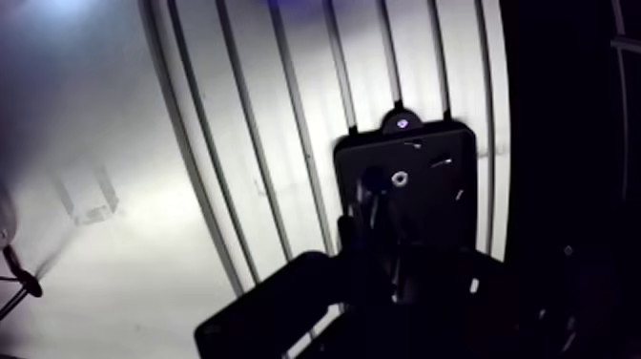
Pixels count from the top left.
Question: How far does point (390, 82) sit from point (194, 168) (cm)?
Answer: about 22.8 cm

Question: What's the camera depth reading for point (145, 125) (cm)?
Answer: about 36.2 cm

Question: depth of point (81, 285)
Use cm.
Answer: about 47.6 cm

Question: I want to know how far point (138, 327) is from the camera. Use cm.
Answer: about 50.4 cm

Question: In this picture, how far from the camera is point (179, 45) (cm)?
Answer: about 33.8 cm

